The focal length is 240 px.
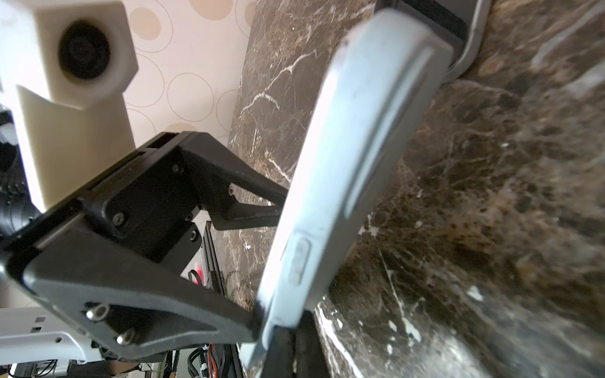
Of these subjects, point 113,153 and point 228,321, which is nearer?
point 228,321

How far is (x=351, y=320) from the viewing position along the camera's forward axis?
0.146 m

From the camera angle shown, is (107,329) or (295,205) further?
(107,329)

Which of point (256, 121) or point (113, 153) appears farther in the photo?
point (256, 121)

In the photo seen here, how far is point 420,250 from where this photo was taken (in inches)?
4.53

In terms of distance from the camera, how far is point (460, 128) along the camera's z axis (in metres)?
0.107

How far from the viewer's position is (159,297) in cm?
8.7

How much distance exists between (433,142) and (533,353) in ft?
0.260

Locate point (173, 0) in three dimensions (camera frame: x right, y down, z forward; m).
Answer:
(-0.282, -0.387, 0.518)

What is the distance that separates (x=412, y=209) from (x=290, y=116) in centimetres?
18.5

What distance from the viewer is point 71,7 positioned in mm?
75

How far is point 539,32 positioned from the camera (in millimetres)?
88

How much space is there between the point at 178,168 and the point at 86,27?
7.3 centimetres

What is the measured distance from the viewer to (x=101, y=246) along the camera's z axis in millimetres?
92

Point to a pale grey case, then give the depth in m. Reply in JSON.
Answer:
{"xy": [362, 141], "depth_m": 0.051}

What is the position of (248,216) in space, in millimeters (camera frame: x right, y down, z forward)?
(-35, 17, 159)

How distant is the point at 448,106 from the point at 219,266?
45.2 centimetres

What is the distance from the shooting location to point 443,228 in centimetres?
10.7
